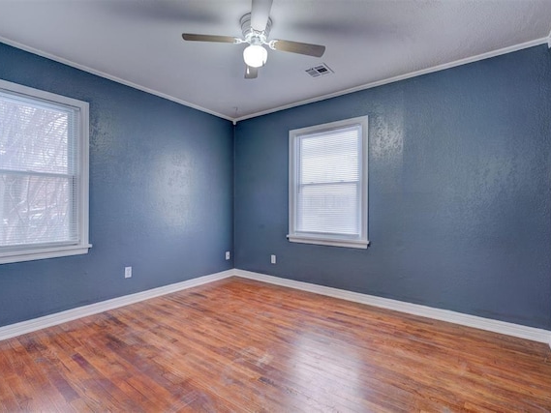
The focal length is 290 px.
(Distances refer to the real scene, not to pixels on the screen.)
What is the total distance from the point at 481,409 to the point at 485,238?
1637 millimetres

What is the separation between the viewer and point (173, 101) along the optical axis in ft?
12.8

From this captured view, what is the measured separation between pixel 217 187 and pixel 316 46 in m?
2.91

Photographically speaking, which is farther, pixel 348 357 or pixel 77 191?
pixel 77 191

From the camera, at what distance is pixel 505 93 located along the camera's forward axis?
2.75 metres

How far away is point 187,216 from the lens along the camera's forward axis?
4.13m

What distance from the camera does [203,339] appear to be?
2538mm

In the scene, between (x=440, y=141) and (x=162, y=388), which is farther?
(x=440, y=141)

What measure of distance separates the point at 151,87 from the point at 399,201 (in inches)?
130

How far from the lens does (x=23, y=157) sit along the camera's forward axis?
2.60 m

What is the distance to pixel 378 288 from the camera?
346cm

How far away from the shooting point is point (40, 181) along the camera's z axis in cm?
271

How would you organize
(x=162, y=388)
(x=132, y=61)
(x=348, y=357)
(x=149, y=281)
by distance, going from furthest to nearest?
(x=149, y=281) → (x=132, y=61) → (x=348, y=357) → (x=162, y=388)

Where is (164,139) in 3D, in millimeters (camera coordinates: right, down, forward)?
(-1503, -898, 3821)

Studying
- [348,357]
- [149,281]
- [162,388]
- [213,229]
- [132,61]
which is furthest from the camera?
[213,229]

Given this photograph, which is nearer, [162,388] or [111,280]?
[162,388]

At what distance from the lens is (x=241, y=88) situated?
3.56 meters

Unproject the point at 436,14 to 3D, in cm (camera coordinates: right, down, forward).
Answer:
(121, -145, 221)

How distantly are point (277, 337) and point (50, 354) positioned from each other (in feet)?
6.04

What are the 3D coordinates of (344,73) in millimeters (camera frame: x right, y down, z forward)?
(748, -1466, 3183)

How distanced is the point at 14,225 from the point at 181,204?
6.05 feet

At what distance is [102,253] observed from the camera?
3186 millimetres

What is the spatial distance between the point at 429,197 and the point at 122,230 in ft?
11.5
